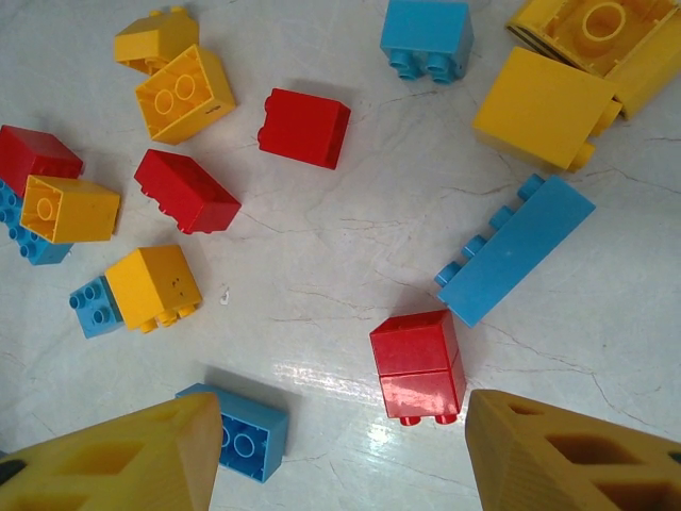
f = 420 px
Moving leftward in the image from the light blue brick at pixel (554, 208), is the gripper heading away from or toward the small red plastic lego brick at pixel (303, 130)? toward
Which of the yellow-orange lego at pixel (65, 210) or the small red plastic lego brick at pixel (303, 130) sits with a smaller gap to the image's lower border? the yellow-orange lego
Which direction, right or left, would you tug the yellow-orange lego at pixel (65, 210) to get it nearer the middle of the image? right
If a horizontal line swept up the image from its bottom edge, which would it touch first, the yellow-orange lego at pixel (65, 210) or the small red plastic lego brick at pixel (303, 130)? the yellow-orange lego
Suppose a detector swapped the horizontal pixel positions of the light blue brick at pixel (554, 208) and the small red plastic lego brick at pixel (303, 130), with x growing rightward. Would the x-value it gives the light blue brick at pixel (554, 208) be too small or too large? too small
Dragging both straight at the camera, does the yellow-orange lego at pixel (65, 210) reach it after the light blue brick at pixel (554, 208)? yes
